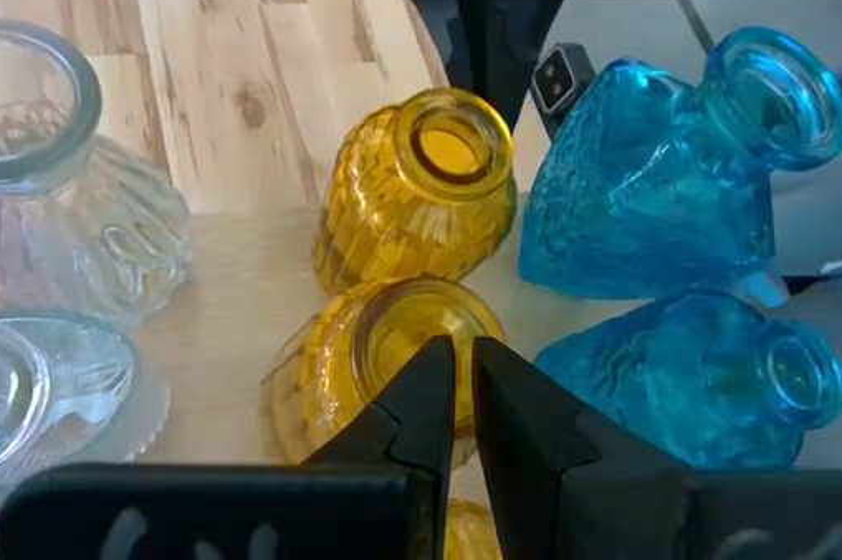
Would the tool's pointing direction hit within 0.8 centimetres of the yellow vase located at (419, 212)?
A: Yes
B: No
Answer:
B
